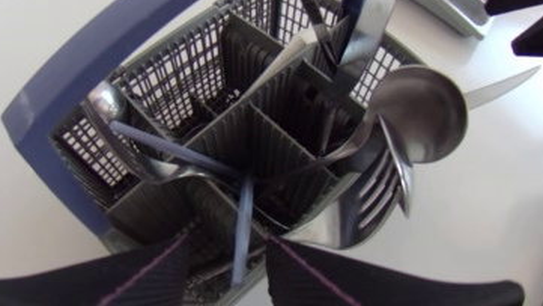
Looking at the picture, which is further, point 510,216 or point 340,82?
point 510,216

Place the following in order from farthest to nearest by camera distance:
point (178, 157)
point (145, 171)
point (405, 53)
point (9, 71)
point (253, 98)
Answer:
point (9, 71), point (405, 53), point (253, 98), point (178, 157), point (145, 171)

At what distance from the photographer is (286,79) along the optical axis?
21.5 centimetres

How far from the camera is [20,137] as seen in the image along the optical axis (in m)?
0.077

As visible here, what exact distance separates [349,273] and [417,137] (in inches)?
3.06

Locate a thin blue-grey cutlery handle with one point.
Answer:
(241,216)

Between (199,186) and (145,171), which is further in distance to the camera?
(199,186)

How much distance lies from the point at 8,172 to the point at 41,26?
0.226m

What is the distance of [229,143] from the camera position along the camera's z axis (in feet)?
0.691

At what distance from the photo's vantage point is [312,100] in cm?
23.4

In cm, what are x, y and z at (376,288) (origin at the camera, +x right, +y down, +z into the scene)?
(2.0, 2.5, 5.7)

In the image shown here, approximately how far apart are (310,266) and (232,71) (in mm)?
229

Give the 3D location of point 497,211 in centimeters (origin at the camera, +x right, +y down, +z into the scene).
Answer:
(24.1, 6.0, 30.0)

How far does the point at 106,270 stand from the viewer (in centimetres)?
6.1

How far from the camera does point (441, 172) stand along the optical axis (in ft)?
1.032

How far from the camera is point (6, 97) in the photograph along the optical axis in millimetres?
321

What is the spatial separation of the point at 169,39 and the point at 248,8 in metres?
0.078

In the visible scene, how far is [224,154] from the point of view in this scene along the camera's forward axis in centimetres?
21.4
